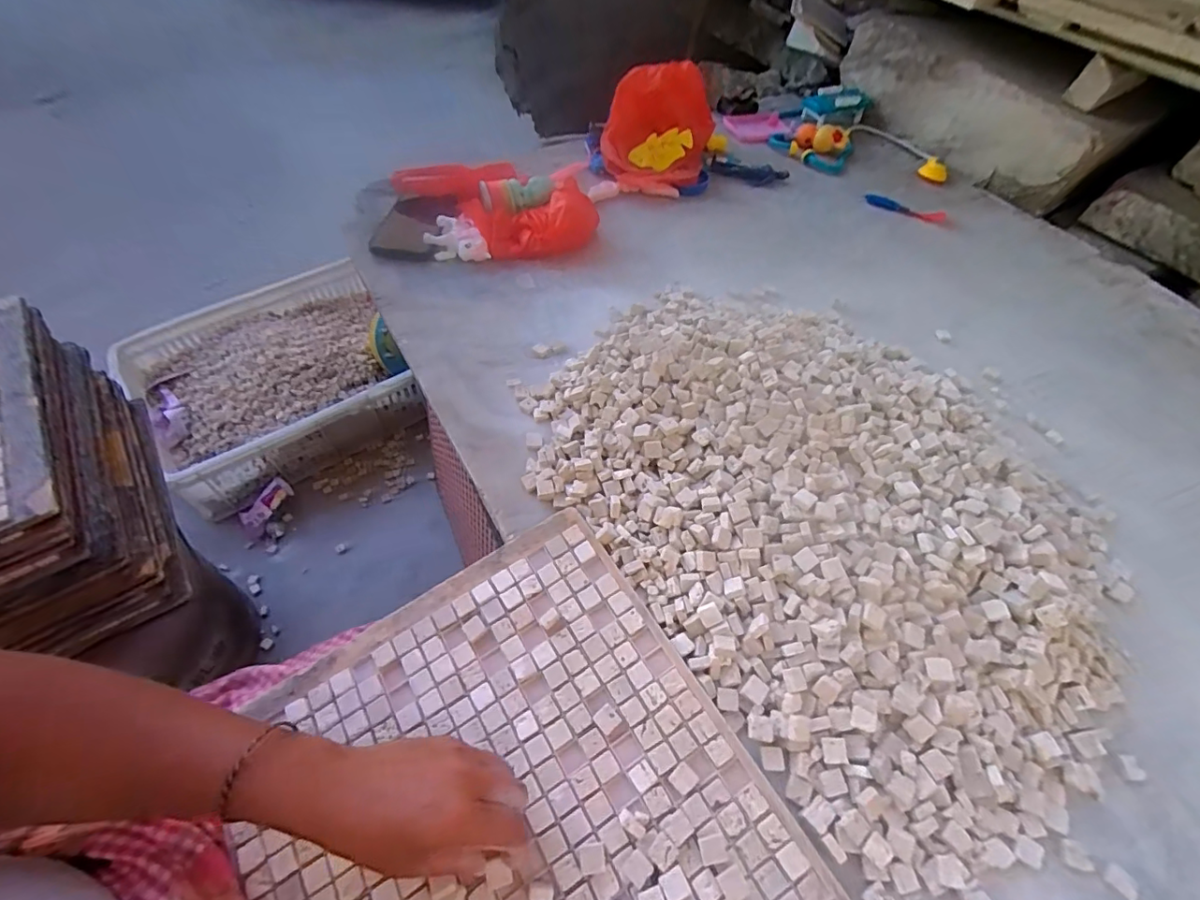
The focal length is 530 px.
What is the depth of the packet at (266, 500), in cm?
98.9
